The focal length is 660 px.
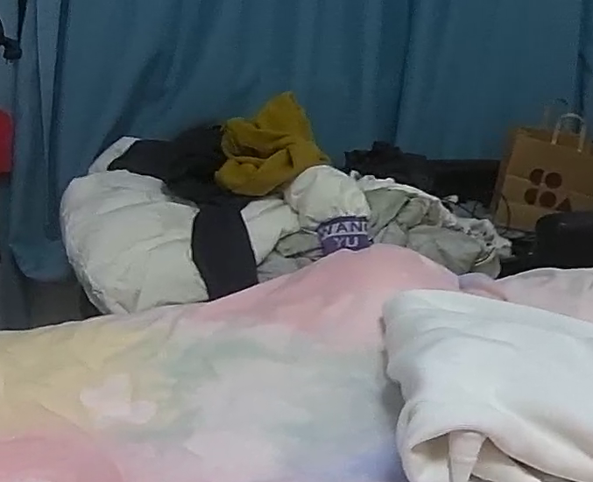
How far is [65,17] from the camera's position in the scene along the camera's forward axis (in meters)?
1.55

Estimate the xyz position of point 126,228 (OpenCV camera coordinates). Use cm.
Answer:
(-34.8, -3.2, 131.3)

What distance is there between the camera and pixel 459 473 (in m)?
0.46

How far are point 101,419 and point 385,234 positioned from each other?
2.961ft

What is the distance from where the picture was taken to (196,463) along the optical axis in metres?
0.53

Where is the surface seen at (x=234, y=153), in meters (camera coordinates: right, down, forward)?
(-0.143, -0.200, 1.484)

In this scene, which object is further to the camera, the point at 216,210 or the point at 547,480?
the point at 216,210

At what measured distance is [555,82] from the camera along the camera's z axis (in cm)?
205.5

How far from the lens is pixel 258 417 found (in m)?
0.59

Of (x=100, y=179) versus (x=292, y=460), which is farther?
(x=100, y=179)

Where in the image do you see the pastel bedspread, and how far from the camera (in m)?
(96, 426), 0.578 m

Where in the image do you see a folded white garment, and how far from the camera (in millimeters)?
(569, 407), 464 millimeters

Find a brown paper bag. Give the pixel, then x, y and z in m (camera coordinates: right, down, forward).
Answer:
[551,175], at (0.732, -0.205, 1.797)

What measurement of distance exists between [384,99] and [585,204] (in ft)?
2.19

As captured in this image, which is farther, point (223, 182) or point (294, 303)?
point (223, 182)

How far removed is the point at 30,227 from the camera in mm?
1626

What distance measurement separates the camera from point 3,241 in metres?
1.58

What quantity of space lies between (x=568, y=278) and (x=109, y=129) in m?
1.21

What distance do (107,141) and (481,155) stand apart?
1.15 m

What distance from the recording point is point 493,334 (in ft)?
1.81
